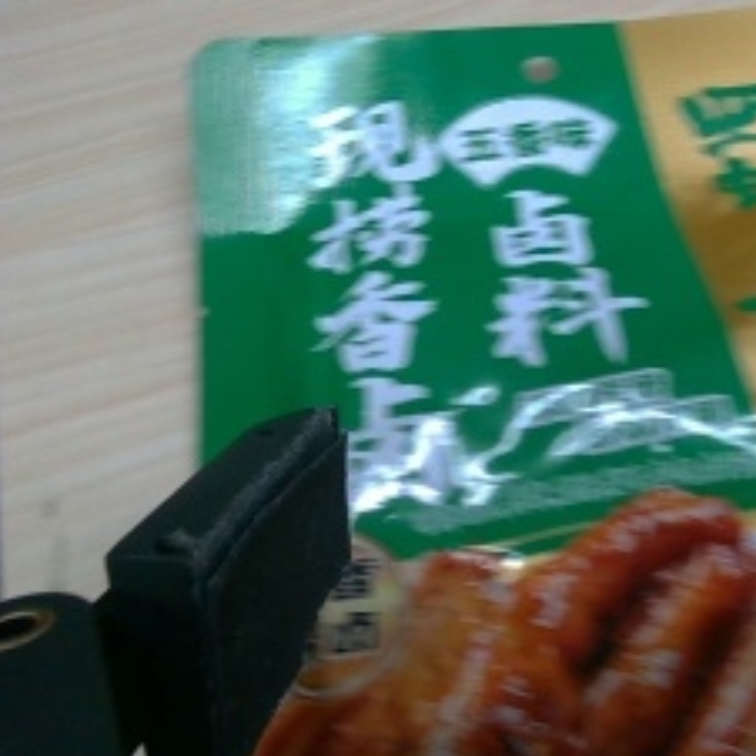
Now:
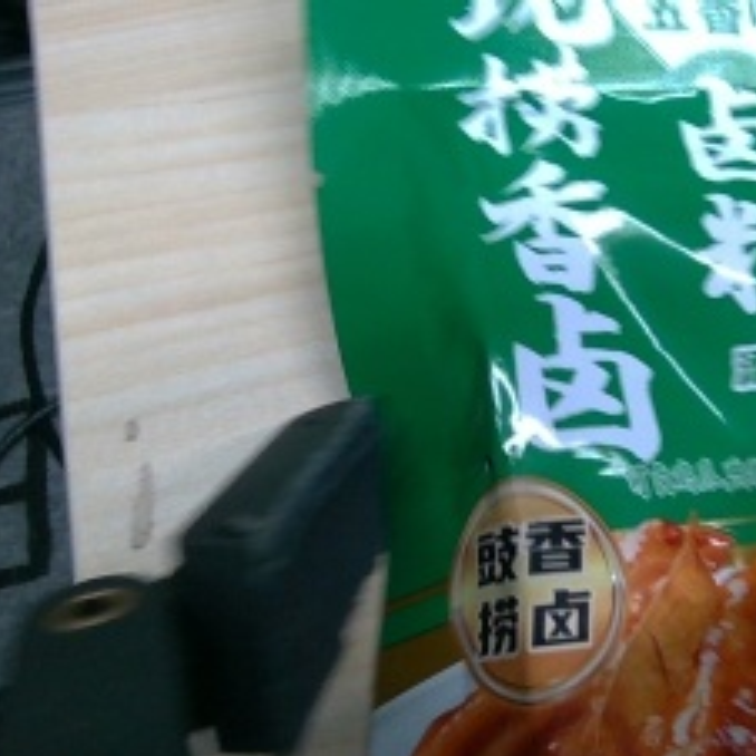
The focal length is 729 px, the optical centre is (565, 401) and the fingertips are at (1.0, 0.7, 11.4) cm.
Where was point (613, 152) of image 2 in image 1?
[434, 257]
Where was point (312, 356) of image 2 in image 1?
[194, 438]
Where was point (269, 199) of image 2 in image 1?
[169, 310]
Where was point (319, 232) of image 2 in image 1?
[199, 336]
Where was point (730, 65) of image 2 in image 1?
[538, 177]
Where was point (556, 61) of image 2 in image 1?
[394, 196]
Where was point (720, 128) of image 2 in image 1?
[529, 225]
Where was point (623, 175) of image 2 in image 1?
[439, 273]
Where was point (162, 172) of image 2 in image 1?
[84, 296]
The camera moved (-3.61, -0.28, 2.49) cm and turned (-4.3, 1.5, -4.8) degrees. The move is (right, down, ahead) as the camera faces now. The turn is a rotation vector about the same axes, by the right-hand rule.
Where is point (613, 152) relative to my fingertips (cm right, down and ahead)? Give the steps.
Match in image 1: (434, 257)
Lens distortion: small
Without the rotation = (434, 257) rotated by (4.3, -1.5, 4.8) degrees = (427, 187)
Parallax in x = 427 - 613 = -186 px
Pixels from centre = 427 - 565 = -138 px
Depth = (focal length * move right - pixels from centre * move ahead) / parallax = (729 * (-3.61) - (-138) * 2.49) / (-186) = (-2631.69 - (-343.62)) / (-186) = -2288.07 / (-186) = 12.3 cm
Right of the camera = (x - centre x) * depth / focal length = (613 - 565) * 12.3 / 729 = 0.8 cm
Down from the camera = (y - centre y) * depth / focal length = (152 - 401) * 12.3 / 729 = -4.2 cm
Offset = (right, down, depth) - fingertips = (0.8, -4.2, 12.3) - (1.0, 0.7, 11.4) = (-0.2, -4.9, 0.9) cm
Would the fingertips close on that exact spot? no
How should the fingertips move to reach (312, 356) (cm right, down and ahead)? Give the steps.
Match in image 1: (194, 438)
Lens distortion: small
Without the rotation = (194, 438) rotated by (4.3, -1.5, 4.8) degrees = (170, 351)
Parallax in x = 170 - 312 = -142 px
Pixels from centre = 170 - 565 = -395 px
Depth = (focal length * move right - pixels from centre * move ahead) / parallax = (729 * (-3.61) - (-395) * 2.49) / (-142) = (-2631.69 - (-983.55)) / (-142) = -1648.14 / (-142) = 11.6 cm
Right of the camera = (x - centre x) * depth / focal length = (312 - 565) * 11.6 / 729 = -4.0 cm
Down from the camera = (y - centre y) * depth / focal length = (356 - 401) * 11.6 / 729 = -0.7 cm
Offset = (right, down, depth) - fingertips = (-4.0, -0.7, 11.6) - (1.0, 0.7, 11.4) = (-5.0, -1.4, 0.2) cm
Would the fingertips close on that exact spot? no
